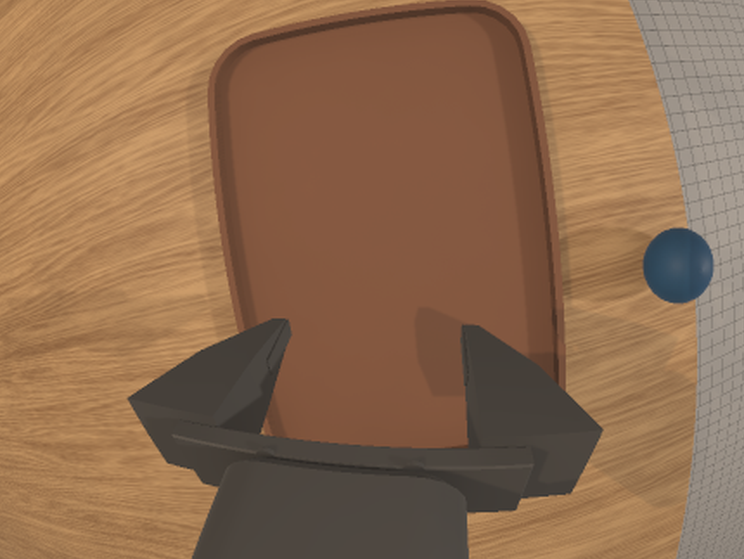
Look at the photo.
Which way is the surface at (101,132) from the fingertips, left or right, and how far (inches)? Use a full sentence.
The side-to-side move that centers the gripper on the surface at (101,132) is 7.9 inches to the left.
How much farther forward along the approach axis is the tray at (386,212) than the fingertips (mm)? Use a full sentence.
The forward distance from the fingertips along the approach axis to the tray at (386,212) is 83 millimeters.
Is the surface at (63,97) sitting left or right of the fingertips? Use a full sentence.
The lateral correction needed for the surface at (63,97) is to the left.
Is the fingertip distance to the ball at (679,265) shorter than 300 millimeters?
yes
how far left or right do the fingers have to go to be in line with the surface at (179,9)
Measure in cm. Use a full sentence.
The side offset from the fingertips to the surface at (179,9) works out to 14.3 centimeters to the left.
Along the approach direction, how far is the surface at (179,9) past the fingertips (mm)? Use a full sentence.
The surface at (179,9) lies ahead of the gripper tips, along the gripper axis, by 128 millimeters.
